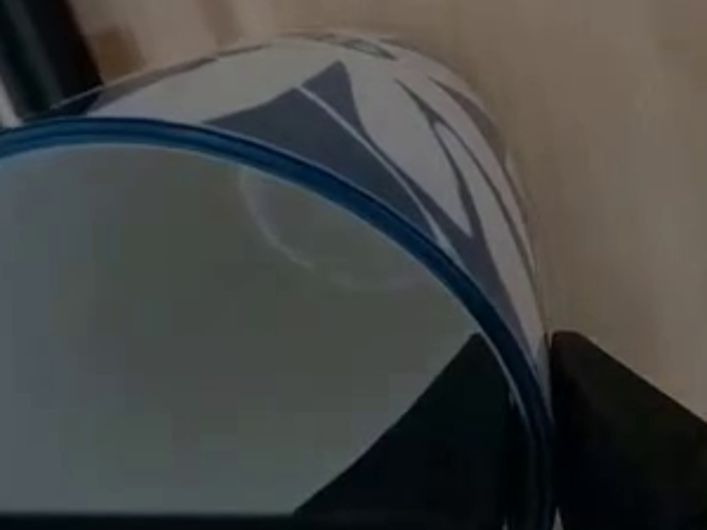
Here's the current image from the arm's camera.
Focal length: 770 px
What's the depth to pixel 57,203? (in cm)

From the viewpoint of this photo, pixel 57,203 is 12.1 cm away.

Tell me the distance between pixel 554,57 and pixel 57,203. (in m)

The distance of pixel 554,57 from pixel 57,203 is about 0.109 m.

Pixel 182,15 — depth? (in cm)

The camera sees pixel 182,15 at a depth of 19.2 cm.

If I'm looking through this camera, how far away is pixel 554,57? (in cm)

Along the camera's viewing axis, pixel 554,57 is 17.0 cm out.

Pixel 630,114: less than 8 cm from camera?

no

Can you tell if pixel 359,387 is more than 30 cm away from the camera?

no

